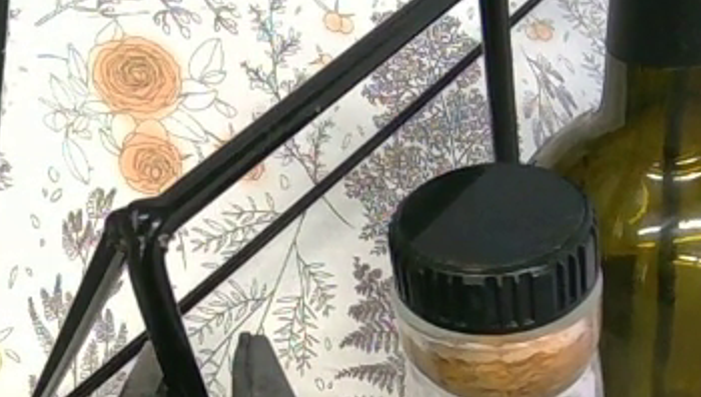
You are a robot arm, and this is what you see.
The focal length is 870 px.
Input: Need depth of point x=331, y=205 from the camera. No need to be exact. Reply in plain English.
Output: The depth is 38 cm.
Input: Give the depth of point x=325, y=219 relative to the camera. No need to be exact. Reply in plain English.
Output: It's roughly 37 cm from the lens.
Input: In this picture, how far from the camera is point x=29, y=167? No need to be exact. Reply in plain English.
Output: Looks like 32 cm.
Input: Is point x=589, y=221 at a shallower depth than point x=165, y=127? Yes or no?
Output: yes
Input: What depth would a depth sensor at the camera report for point x=155, y=107? No need to be exact. Reply in plain English.
Output: About 36 cm from the camera.
Input: How far back from the lens is point x=623, y=189? No need to be exact. Reply in plain English.
Output: Estimated at 19 cm.
Input: Find the real distance, not the image one, between point x=155, y=107 and point x=331, y=205. No need to be exact. Reply in plain English.
Output: Estimated: 9 cm.
